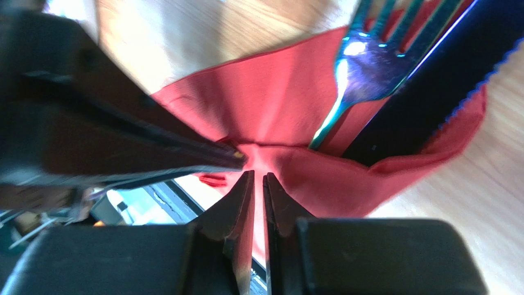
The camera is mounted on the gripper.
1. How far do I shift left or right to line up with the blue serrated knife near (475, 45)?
58 millimetres to the right
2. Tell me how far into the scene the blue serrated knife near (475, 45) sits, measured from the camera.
Roughly 69 millimetres
